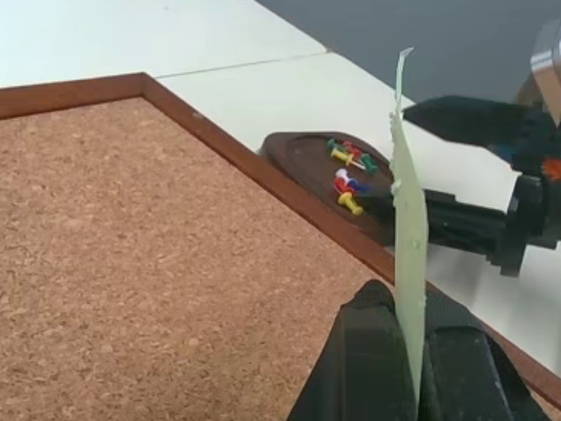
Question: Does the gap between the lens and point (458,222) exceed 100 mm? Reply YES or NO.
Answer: YES.

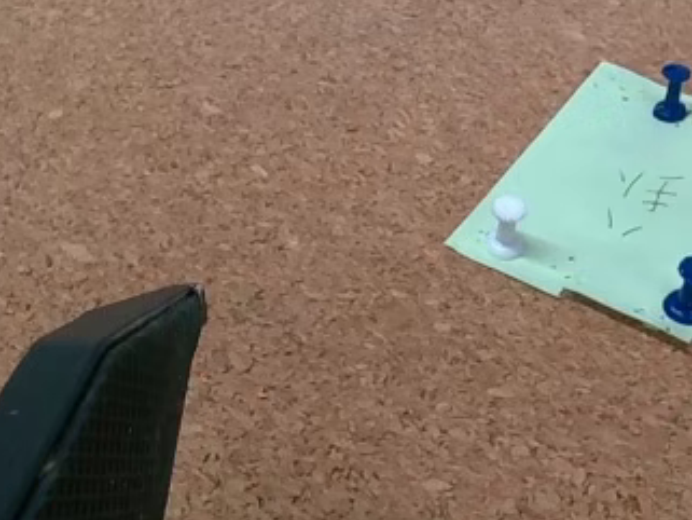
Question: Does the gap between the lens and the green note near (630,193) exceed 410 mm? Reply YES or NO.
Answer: NO.

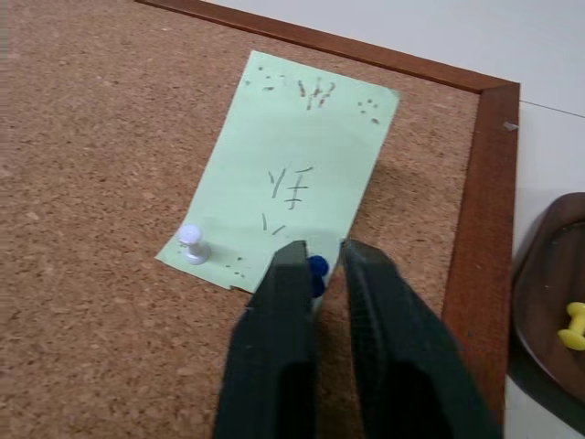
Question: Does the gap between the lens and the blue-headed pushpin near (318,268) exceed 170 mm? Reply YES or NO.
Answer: NO.

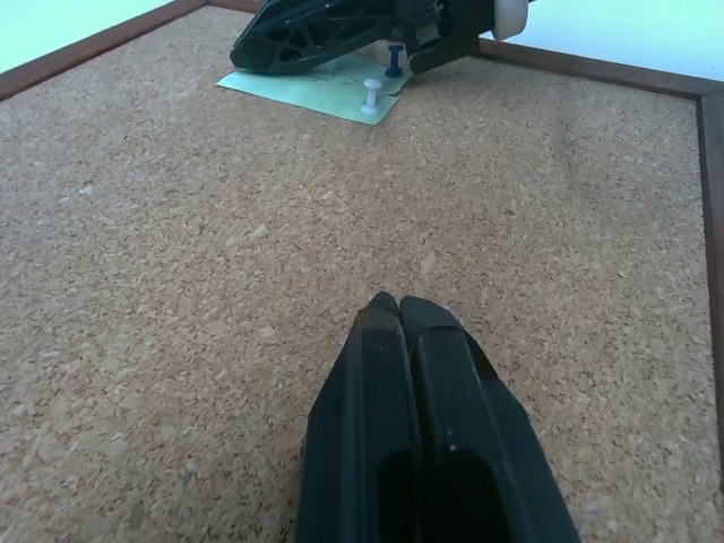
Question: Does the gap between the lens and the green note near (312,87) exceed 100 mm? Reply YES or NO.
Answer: YES.

